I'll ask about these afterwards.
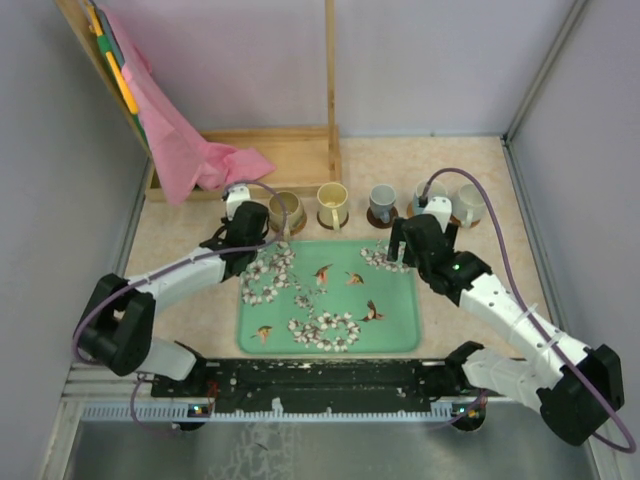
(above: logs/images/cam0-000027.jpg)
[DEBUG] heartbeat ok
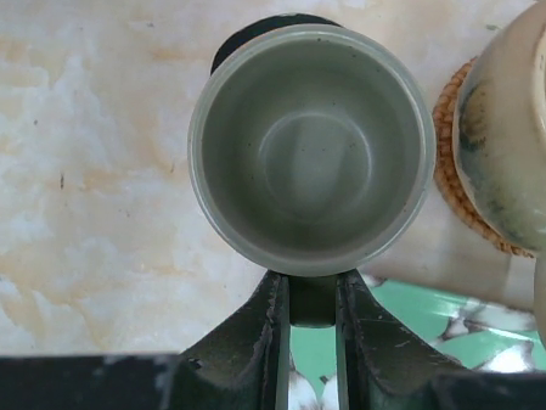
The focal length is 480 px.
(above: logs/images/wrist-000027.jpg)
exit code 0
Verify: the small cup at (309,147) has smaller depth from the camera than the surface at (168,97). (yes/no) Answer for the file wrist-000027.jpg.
Yes
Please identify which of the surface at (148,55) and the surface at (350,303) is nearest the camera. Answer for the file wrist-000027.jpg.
The surface at (350,303)
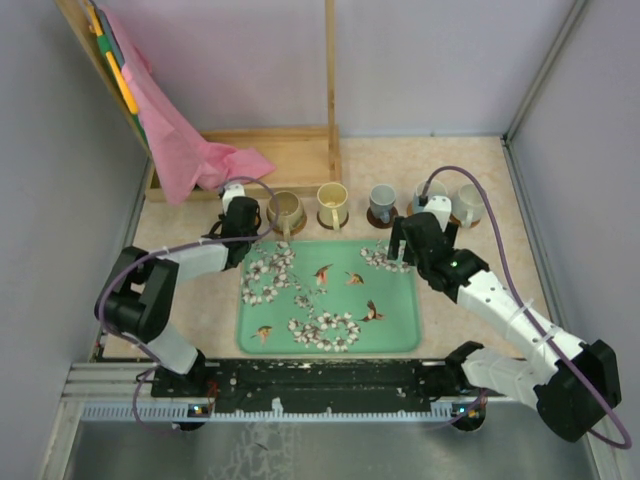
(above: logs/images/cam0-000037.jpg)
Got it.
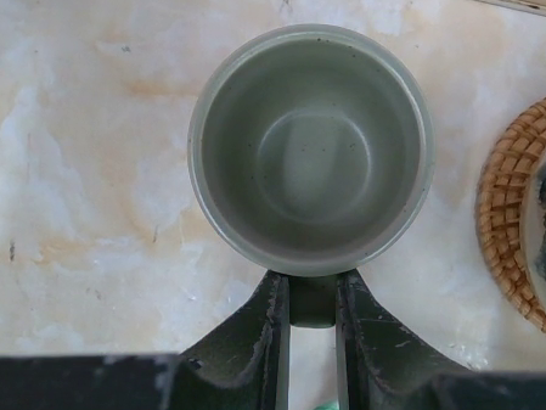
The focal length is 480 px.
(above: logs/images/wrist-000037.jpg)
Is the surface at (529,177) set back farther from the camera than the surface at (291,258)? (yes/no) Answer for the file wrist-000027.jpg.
Yes
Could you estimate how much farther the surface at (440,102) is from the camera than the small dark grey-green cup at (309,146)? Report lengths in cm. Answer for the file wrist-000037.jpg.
4.8 cm
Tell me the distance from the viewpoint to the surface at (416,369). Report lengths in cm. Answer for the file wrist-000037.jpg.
6.9 cm
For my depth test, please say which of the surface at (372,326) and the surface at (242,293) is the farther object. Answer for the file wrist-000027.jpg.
The surface at (242,293)
